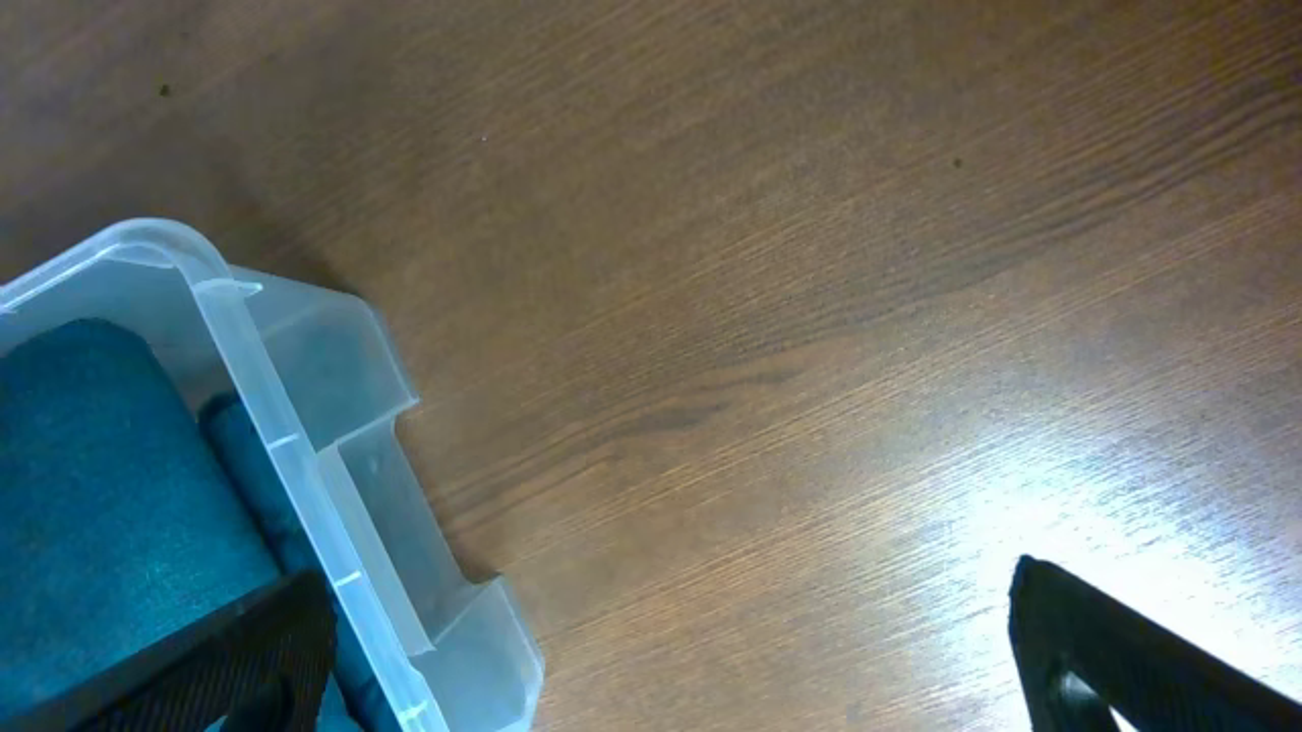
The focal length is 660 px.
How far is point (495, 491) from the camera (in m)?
0.352
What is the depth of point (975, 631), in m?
0.334
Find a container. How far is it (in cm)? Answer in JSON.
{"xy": [277, 338], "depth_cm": 25.1}
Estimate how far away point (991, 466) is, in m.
0.327
